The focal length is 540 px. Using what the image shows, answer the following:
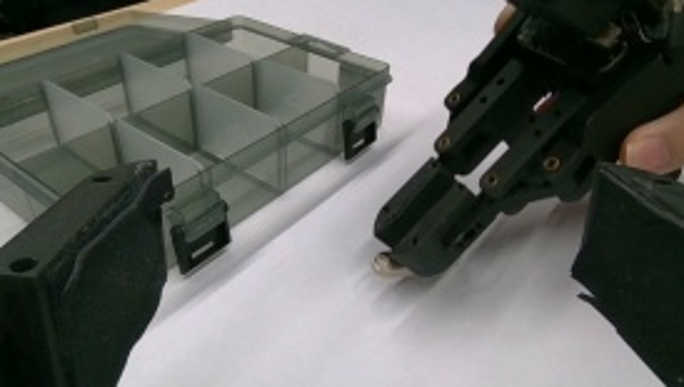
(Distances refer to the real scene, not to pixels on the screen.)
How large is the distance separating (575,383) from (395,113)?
213 millimetres

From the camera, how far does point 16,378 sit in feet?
0.231

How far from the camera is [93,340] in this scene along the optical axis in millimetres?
76

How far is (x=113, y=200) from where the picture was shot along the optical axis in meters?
0.083

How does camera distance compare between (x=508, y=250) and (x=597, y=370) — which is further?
(x=508, y=250)

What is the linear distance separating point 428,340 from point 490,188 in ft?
0.214

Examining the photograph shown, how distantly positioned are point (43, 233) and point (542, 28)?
0.650ft

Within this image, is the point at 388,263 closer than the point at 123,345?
No

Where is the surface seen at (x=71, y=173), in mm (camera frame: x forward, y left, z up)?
(247, 124, 9)

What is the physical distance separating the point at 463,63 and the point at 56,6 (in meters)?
1.029

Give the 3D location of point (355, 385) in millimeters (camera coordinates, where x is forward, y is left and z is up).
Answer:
(196, -5, -69)

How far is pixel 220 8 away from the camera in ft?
1.717

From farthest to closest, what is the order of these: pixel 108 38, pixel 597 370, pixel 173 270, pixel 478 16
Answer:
pixel 478 16 → pixel 108 38 → pixel 173 270 → pixel 597 370

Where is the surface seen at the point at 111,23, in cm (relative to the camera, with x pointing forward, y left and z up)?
(44.9, 19.2, 14.2)

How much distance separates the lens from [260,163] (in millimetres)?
255

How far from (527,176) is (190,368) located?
14.1 centimetres

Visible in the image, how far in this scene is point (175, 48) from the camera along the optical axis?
13.74 inches

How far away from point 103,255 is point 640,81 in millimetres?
176

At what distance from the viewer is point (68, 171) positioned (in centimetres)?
24.5

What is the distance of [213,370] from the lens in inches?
7.77

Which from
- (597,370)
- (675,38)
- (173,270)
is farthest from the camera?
(173,270)

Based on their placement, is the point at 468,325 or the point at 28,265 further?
the point at 468,325

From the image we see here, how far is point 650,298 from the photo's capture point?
0.084 m
